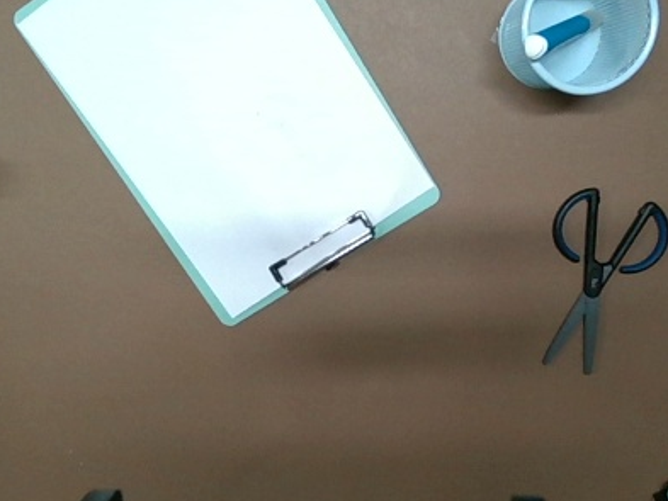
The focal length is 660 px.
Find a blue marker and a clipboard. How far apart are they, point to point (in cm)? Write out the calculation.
Blue marker: pixel (560, 33), depth ≈ 45.4 cm
Clipboard: pixel (194, 45), depth ≈ 52.8 cm
Difference in the image plane ≈ 27.3 cm
Depth difference = 52.8 - 45.4 = 7.4 cm
Straight-line distance = sqrt(difference in the image plane^2 + depth difference^2) = sqrt(27.3^2 + 7.4^2) = 28.3 cm
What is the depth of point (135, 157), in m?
0.550
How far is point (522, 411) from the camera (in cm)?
59.6
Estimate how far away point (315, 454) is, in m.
0.612
